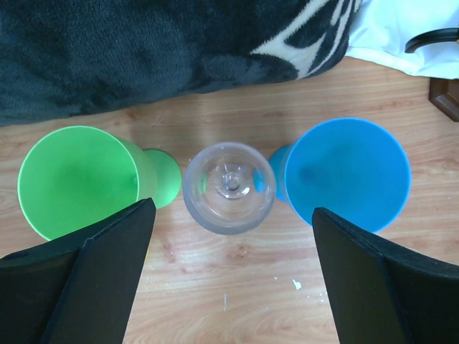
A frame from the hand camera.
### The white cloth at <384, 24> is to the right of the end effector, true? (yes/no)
yes

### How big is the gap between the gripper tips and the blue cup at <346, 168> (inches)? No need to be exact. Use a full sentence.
The blue cup at <346, 168> sits 6 inches from the gripper's fingertips.

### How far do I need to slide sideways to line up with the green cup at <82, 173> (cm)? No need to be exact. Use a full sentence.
Laterally, the green cup at <82, 173> lies away from the gripper tips by 14 centimetres left.

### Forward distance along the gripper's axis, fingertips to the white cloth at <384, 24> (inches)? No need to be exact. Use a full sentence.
Along the tool axis, the white cloth at <384, 24> sits beyond the tool tip by 10 inches.

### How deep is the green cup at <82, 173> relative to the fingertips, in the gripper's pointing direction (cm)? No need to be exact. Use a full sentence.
The forward offset of the green cup at <82, 173> from the gripper's fingertips along the gripper's axis is 8 centimetres.

